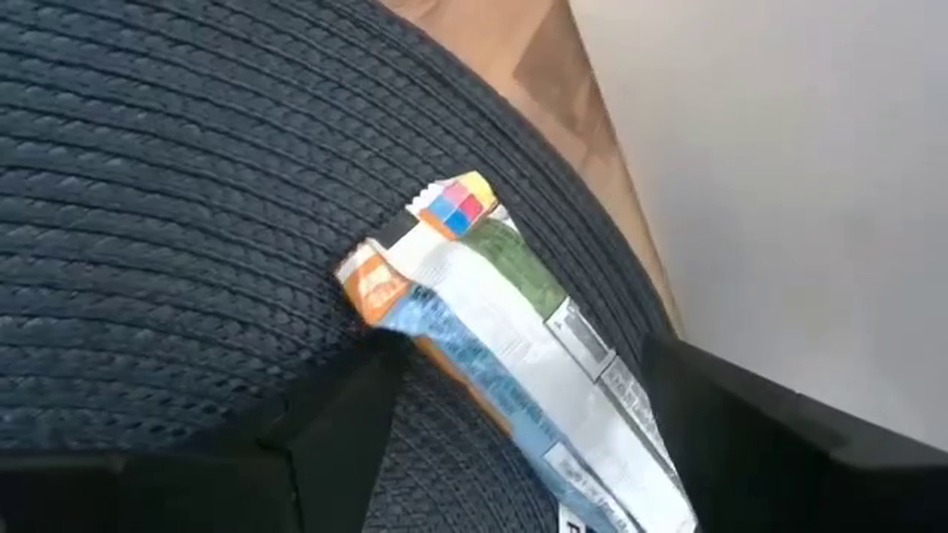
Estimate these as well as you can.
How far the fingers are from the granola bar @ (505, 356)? ~0.5 in.
